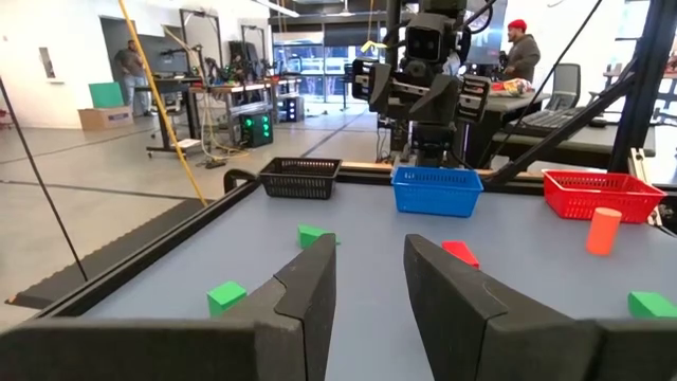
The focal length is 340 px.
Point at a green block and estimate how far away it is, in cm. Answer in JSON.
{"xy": [229, 292], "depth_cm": 34.8}
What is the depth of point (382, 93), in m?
0.432
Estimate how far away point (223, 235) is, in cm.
53.9
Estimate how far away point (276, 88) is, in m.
5.567
